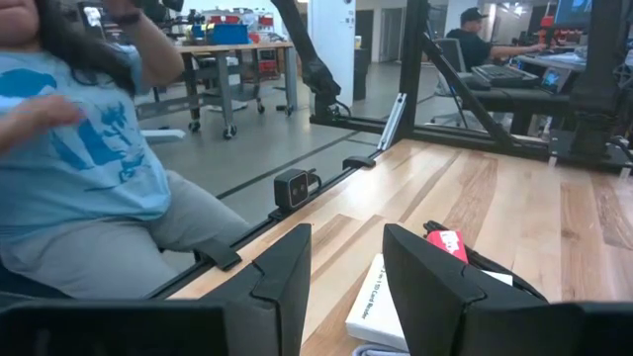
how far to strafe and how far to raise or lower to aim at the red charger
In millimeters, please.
right by 127 millimetres, then down by 116 millimetres
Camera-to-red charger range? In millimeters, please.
331 millimetres
